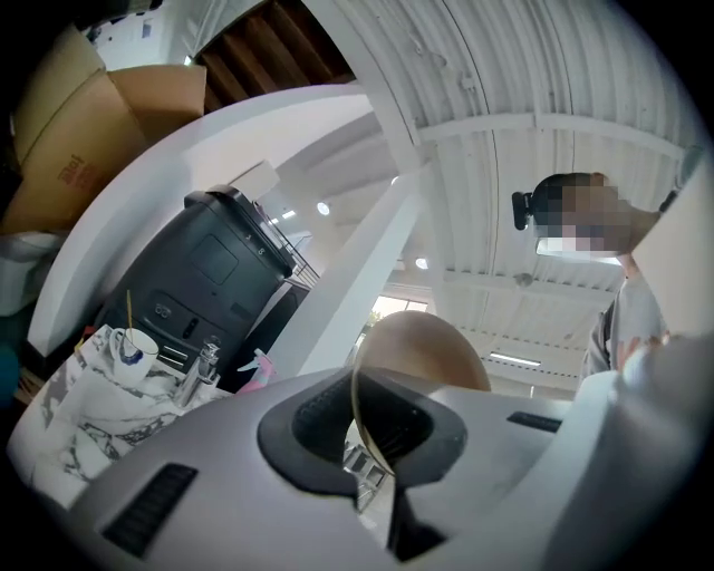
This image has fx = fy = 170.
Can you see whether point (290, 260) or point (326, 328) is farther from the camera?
point (290, 260)
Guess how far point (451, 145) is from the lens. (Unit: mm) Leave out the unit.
1160
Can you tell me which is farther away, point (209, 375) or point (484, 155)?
point (484, 155)
